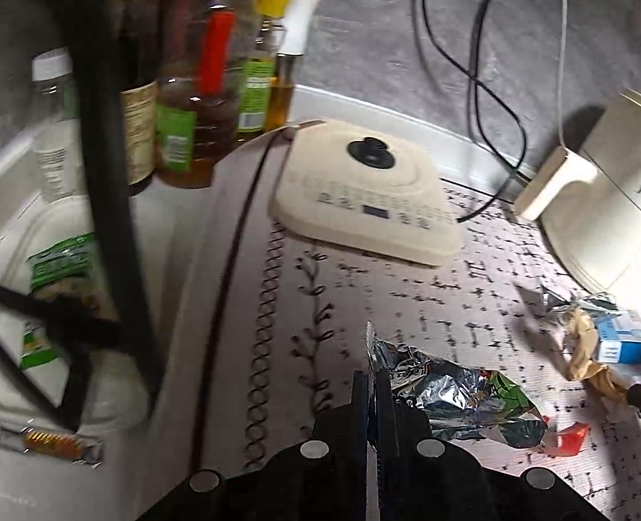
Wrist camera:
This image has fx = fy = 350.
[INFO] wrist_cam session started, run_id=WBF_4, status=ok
Say which is nearer to the lens: the spot at pixel (x=359, y=414) or the spot at pixel (x=129, y=338).
That's the spot at pixel (x=359, y=414).
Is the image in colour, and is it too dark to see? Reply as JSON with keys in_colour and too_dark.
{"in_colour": true, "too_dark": false}
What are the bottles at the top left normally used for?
They are normally used for storing and pouring liquids.
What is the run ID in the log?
The run ID is WBF_4.
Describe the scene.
A black gripper reaches over a light mat printed with dark writing and vine-like patterns, close to a shiny crumpled wrapper. A flat cream device with a black knob sits at the back, with bottles to its left and a cream jug-like object with a handle to its right. A pale tray on the left holds a green packet.
Estimate depth: the flat cream appliance @ (x=368, y=199). (Unit: cm)
Approximately 31.5cm.
Between the small red scrap @ (x=569, y=437) and the crumpled silver foil wrapper @ (x=454, y=391), what's closest to the camera?
The nearer one is the crumpled silver foil wrapper.
